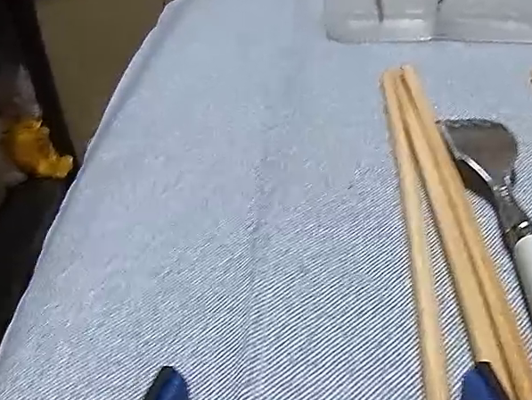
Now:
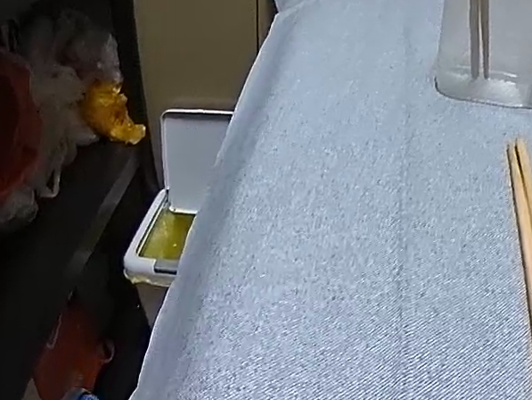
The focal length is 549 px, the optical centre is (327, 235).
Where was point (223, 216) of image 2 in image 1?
[63, 202]
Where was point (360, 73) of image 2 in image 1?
[242, 36]
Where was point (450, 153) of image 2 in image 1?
[339, 93]
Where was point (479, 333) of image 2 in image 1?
[368, 290]
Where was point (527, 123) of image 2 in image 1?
[436, 54]
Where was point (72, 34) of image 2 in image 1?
out of view
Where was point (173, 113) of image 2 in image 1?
hidden
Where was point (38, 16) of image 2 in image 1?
out of view
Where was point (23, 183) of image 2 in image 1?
out of view
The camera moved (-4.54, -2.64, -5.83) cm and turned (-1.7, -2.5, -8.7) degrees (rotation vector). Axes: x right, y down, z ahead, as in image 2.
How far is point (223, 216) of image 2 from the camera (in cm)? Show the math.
Match in image 1: (63, 202)
Lens distortion: too large to triangulate
Depth ≈ 27.3 cm
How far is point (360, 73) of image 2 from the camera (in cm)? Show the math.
Match in image 1: (242, 36)
Lens distortion: too large to triangulate
Depth ≈ 40.4 cm
